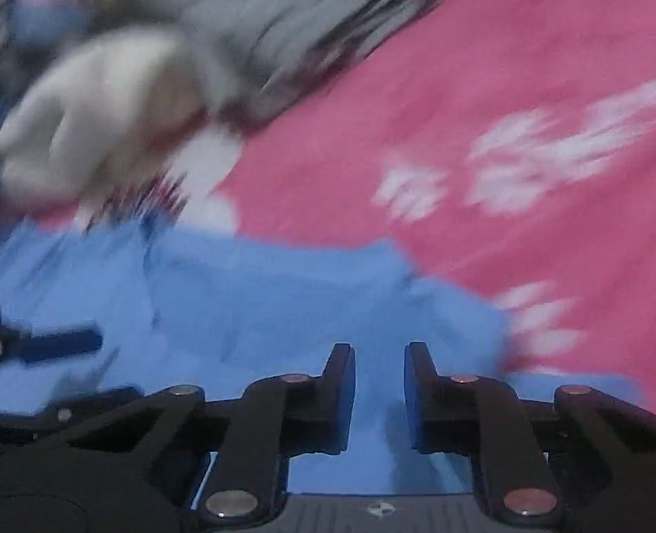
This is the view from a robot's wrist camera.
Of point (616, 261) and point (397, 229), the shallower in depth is point (616, 261).
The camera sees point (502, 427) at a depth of 7 centimetres.
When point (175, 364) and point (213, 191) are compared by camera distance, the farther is point (213, 191).
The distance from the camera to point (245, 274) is 26 centimetres.
